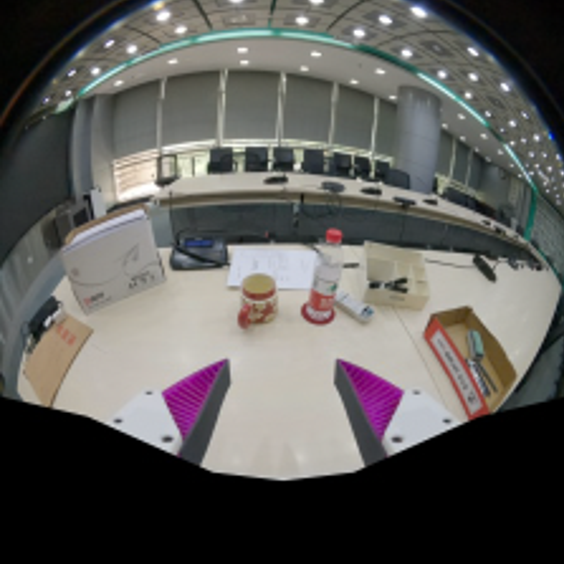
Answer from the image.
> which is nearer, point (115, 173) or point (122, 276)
Point (122, 276)
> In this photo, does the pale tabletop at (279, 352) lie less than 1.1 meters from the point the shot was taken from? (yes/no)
Yes
